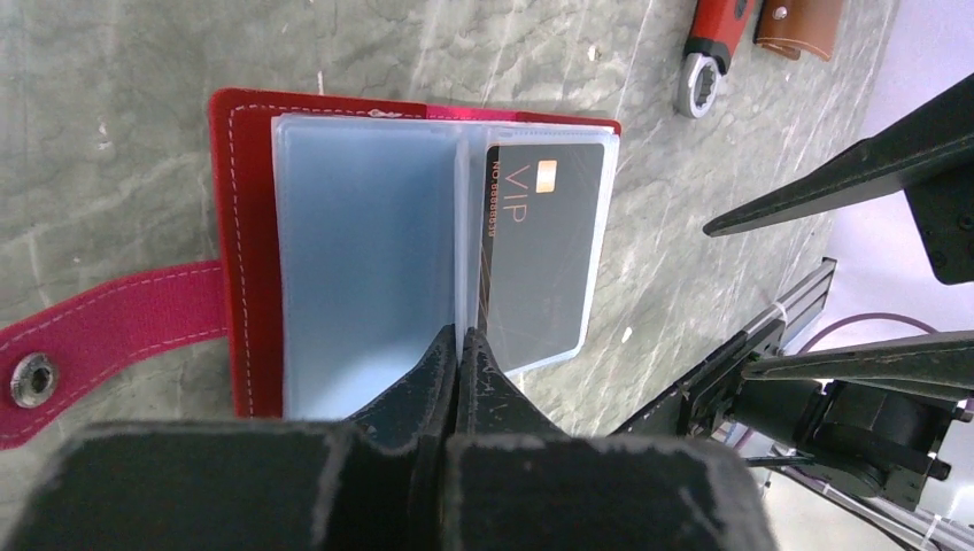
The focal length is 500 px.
Assuming grippers parked at each side edge of the image and the closer one picks things up, will the right gripper pick up the brown wallet? Answer in JSON.
Answer:
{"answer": "yes"}
Which would a lidar pulse from the camera bounce back from sooner: the brown wallet or the dark credit card near <542, 177>? Answer in JSON.
Answer:
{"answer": "the dark credit card"}
If the dark credit card near <542, 177> were moved slightly rightward in the frame, would it get farther from the brown wallet in the image? Answer in JSON.
Answer:
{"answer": "no"}
Suppose a person claims the brown wallet is closer to the lens than the dark credit card near <542, 177>. Is that person right or wrong? Answer in JSON.
Answer:
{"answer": "wrong"}
If your eyes travel up the frame, which of the brown wallet or the dark credit card near <542, 177> is the final one they meet? Answer in JSON.
Answer:
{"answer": "the brown wallet"}
